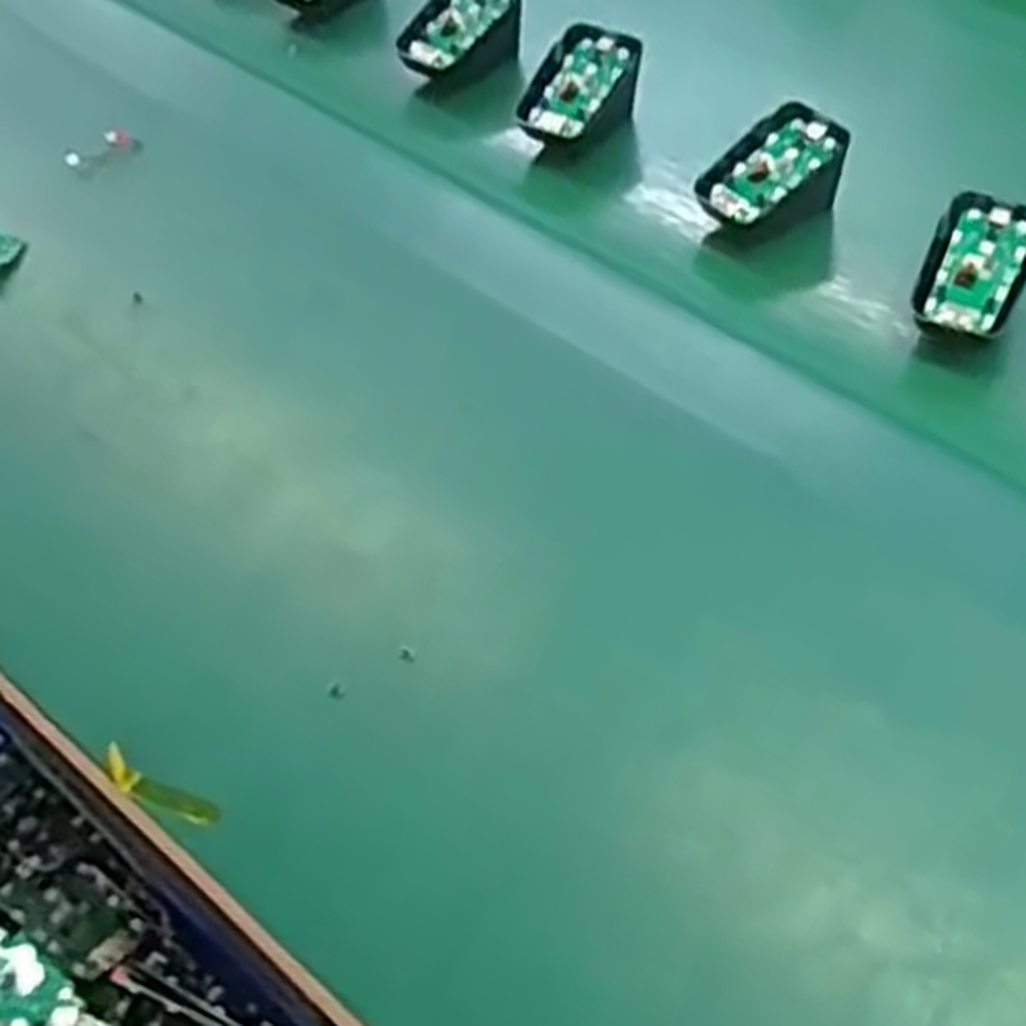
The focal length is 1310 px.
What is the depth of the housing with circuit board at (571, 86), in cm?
66.0
